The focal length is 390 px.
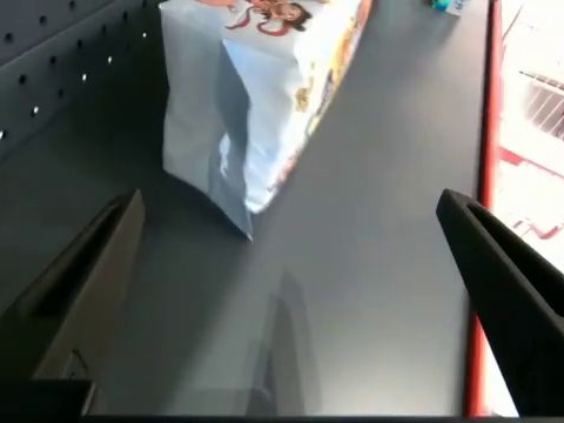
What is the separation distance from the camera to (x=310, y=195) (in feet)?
0.893

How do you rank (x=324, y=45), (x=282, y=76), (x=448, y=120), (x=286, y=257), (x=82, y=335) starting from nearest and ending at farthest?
(x=82, y=335), (x=282, y=76), (x=324, y=45), (x=286, y=257), (x=448, y=120)

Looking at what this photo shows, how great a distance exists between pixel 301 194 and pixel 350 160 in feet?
0.186

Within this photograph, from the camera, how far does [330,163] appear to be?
296 millimetres

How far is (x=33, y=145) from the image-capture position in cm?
25.2

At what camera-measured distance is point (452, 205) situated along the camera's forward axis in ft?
0.401

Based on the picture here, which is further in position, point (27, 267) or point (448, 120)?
point (448, 120)

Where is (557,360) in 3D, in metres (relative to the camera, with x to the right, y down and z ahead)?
(0.054, 0.029, 0.078)

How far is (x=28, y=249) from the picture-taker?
211 millimetres

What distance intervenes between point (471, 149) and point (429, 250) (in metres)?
0.124

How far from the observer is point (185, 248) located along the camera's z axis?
22.9cm

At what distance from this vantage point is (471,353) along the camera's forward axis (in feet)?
0.702

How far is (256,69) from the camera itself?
0.168 metres

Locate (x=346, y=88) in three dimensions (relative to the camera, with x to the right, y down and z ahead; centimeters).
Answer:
(5.9, -11.4, 36.5)

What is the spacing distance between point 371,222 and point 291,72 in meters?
0.128

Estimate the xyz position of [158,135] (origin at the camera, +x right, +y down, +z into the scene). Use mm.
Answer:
(-90, -55, 279)

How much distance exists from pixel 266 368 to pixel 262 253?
0.225ft

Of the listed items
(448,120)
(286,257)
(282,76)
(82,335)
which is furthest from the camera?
(448,120)

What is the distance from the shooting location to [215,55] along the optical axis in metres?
0.173

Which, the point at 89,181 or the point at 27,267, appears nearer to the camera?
the point at 27,267

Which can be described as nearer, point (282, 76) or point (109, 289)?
point (109, 289)

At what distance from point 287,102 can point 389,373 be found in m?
0.145

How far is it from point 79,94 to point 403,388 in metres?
0.278
